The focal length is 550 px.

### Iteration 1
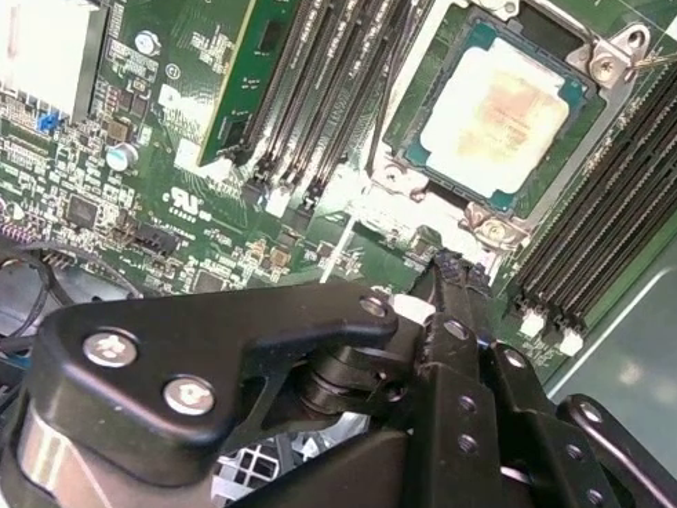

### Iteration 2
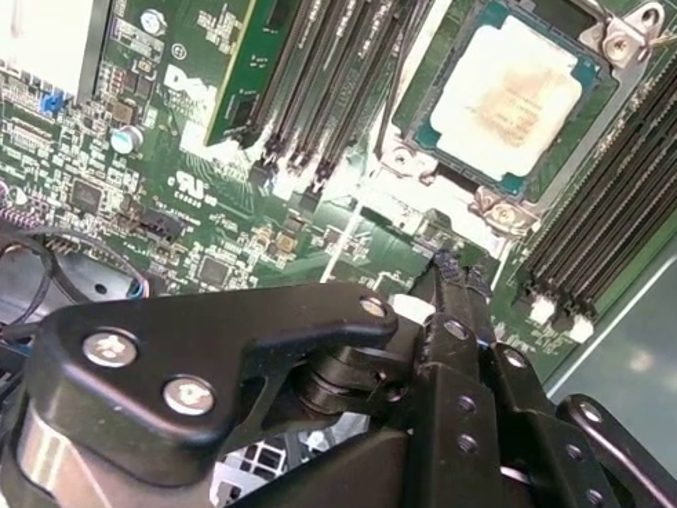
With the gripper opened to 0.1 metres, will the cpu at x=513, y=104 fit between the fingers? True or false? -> True
